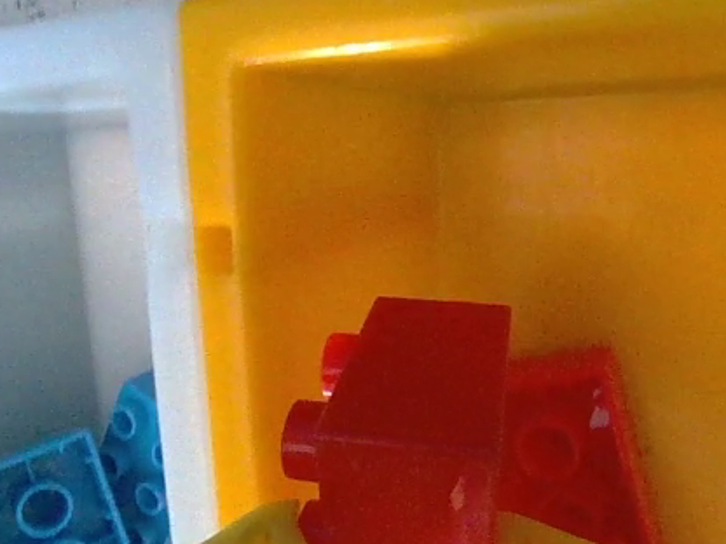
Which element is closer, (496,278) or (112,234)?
(496,278)

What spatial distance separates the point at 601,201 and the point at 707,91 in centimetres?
3.0

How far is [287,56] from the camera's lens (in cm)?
8.9

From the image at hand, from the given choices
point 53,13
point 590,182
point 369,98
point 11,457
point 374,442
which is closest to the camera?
point 374,442

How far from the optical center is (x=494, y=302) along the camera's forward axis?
0.161 m

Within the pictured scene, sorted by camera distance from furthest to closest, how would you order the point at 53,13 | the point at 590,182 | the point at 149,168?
the point at 53,13, the point at 590,182, the point at 149,168

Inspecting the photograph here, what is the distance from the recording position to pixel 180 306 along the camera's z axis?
0.340ft

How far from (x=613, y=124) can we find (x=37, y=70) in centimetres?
10.9

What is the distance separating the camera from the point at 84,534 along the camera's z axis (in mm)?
183

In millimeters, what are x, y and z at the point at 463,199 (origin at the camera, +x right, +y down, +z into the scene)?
(24, -17, 160)

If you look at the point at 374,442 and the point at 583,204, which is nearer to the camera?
the point at 374,442

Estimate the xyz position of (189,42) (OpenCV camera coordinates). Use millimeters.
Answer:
(-23, -31, 94)

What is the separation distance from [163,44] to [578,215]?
0.093m

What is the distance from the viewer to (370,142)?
0.416ft

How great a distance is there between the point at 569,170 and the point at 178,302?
0.089 meters

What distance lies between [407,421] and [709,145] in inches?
3.93

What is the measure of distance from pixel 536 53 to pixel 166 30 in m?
0.051

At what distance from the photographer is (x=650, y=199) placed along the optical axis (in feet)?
0.466

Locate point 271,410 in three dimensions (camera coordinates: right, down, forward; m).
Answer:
(-0.014, 0.022, 0.106)

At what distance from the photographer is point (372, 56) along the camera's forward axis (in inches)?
3.42

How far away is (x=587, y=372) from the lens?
13.1cm

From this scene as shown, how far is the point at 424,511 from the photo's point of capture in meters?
0.072

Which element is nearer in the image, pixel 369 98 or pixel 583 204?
pixel 369 98
